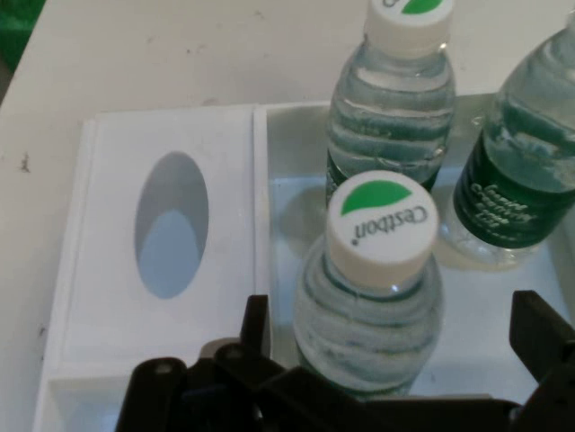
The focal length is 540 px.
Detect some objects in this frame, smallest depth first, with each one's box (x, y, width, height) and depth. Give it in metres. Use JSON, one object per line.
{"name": "clear plastic water bottle", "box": [294, 171, 149, 229], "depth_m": 0.172}
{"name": "clear plastic water bottle", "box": [327, 0, 128, 201], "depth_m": 0.234}
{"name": "clear plastic water bottle", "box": [442, 14, 133, 252], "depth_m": 0.267}
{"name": "white plastic organizer box", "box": [34, 95, 541, 337], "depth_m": 0.372}

